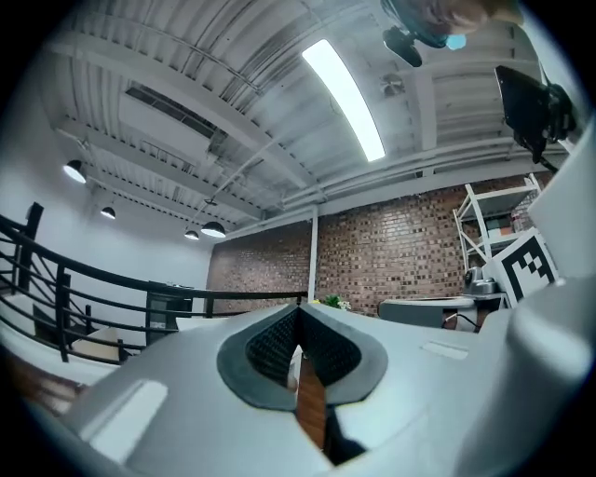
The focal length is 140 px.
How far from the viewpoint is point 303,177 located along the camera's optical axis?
2.248 meters

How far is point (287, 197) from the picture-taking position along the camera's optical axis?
8.406 ft

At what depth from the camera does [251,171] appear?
2.443 m

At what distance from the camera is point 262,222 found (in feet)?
11.919

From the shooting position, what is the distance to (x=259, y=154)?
157.4cm

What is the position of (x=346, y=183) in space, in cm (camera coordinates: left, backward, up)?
(-74.9, -206.8, 82.2)

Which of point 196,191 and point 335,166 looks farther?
point 196,191

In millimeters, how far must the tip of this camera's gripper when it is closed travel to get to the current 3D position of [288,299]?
2783

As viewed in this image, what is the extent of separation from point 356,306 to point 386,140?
239.8 cm

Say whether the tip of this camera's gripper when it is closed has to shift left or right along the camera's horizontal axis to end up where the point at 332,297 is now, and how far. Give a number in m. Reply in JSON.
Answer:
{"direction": "right", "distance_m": 0.344}

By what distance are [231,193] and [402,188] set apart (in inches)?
138.23

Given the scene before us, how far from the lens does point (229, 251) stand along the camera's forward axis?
484.0cm

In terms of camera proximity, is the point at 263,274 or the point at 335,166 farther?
the point at 263,274

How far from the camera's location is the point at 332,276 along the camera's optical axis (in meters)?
2.200

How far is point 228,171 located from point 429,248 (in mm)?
3220

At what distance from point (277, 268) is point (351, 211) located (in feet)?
6.303

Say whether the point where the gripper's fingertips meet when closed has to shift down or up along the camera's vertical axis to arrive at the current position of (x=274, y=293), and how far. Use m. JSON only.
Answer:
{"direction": "down", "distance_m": 0.726}

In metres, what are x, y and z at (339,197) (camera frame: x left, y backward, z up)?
(-0.773, -2.583, 0.755)

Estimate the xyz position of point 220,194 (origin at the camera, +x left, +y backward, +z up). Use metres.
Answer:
(1.824, -2.962, 0.984)

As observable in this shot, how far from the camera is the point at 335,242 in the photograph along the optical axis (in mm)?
2342

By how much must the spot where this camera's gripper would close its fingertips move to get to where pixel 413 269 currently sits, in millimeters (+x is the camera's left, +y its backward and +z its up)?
(-1473, -1391, -375)

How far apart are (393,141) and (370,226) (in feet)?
4.324

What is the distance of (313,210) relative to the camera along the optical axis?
2630mm

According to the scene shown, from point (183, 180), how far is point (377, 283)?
12.821ft

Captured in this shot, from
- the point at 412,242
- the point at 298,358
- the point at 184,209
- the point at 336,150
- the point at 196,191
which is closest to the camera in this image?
the point at 298,358

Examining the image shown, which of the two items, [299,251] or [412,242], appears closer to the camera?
[412,242]

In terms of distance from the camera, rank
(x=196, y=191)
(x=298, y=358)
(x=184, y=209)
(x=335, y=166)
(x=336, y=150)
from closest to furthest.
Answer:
(x=298, y=358) → (x=336, y=150) → (x=335, y=166) → (x=196, y=191) → (x=184, y=209)
